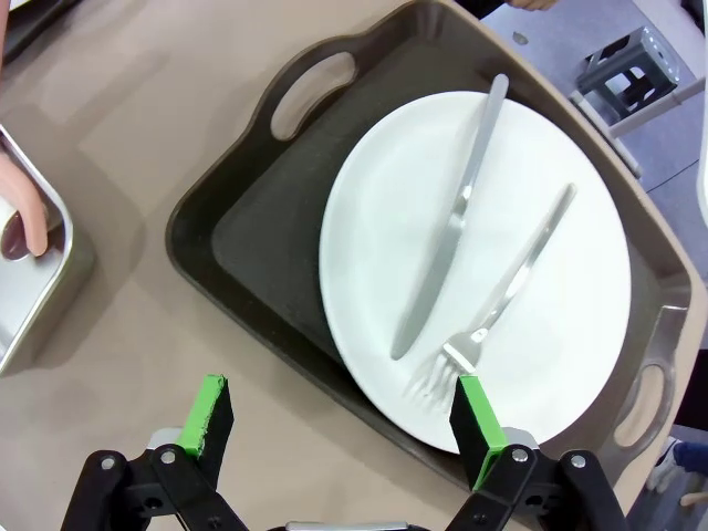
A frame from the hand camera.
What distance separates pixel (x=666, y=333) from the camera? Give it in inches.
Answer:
12.1 in
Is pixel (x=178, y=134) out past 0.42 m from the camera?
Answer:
nope
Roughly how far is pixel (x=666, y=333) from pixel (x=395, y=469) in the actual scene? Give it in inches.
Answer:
11.6 in
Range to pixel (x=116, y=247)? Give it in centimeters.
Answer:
22.6 cm
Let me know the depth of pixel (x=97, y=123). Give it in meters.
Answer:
0.230 m
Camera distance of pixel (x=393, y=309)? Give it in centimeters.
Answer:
24.2 cm
